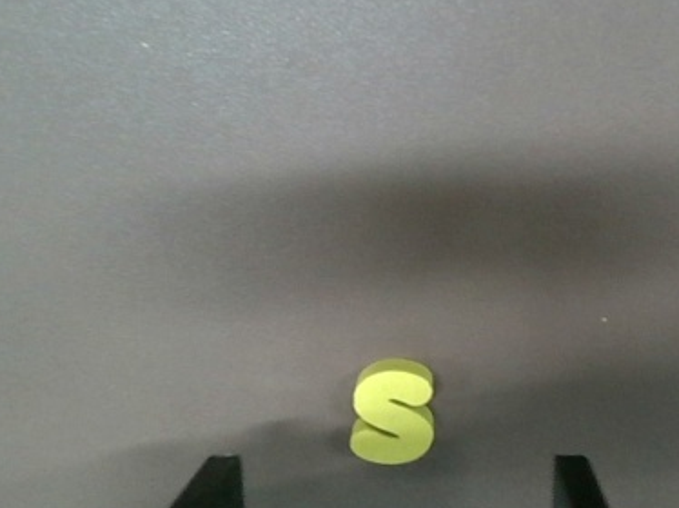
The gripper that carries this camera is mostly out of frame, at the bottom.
Prompt: What's the fingertip-to-target distance if the target is the yellow letter located at <393, 432>? Reply in plain English.
Response: Distance from the fingertips to the yellow letter located at <393, 432>: 1.3 cm.

